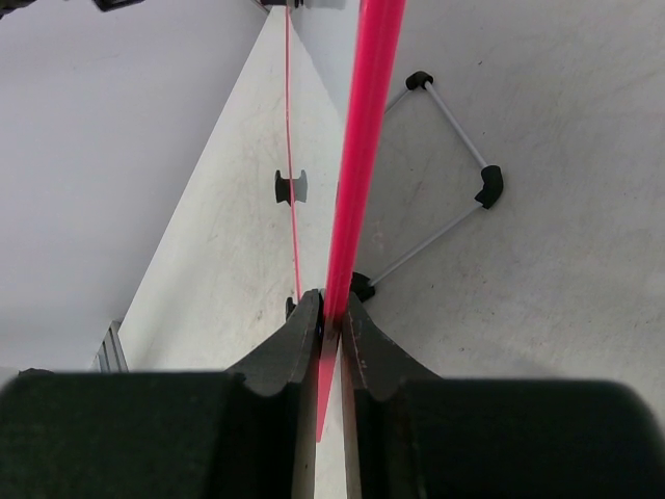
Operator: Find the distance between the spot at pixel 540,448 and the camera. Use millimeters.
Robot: 29 millimeters
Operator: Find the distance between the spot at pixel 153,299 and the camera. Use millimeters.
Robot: 672 millimeters
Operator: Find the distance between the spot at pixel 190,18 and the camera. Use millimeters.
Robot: 753 millimeters
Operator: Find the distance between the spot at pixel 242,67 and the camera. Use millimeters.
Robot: 821 millimeters
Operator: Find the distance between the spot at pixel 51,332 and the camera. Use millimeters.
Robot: 749 millimeters
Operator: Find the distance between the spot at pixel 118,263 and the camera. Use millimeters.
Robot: 783 millimeters
